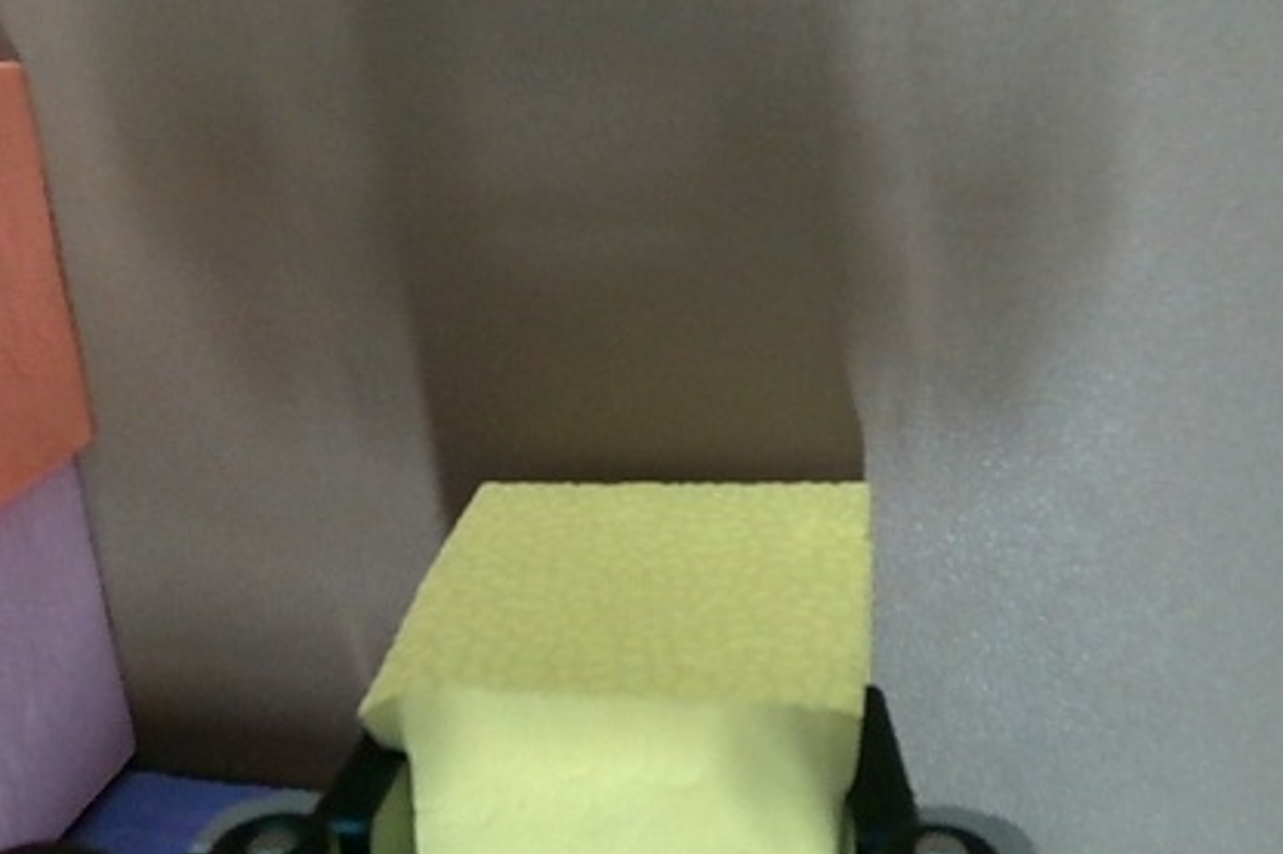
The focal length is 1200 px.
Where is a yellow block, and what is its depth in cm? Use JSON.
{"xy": [618, 692], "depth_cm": 12.9}
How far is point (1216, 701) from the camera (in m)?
0.191
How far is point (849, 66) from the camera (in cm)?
16.4
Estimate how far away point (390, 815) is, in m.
0.129
